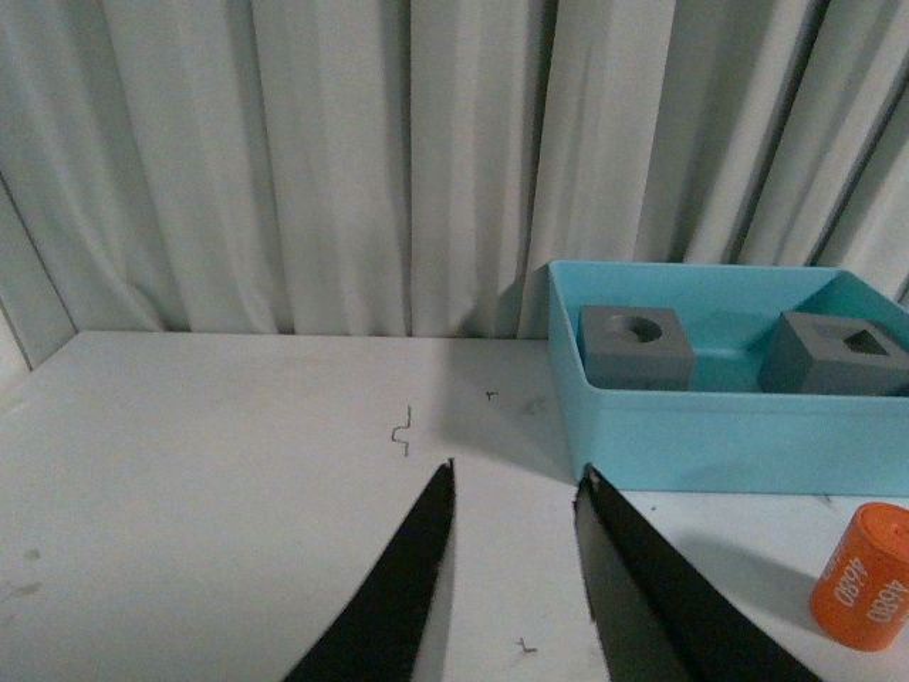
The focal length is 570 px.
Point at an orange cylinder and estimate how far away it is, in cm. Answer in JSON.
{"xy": [859, 597], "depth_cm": 33.2}
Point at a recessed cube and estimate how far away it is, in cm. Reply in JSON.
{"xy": [635, 348], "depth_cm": 48.3}
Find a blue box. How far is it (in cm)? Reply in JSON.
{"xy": [725, 436], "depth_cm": 41.9}
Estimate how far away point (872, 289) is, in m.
0.554
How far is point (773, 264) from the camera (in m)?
0.600
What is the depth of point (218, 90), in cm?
49.9
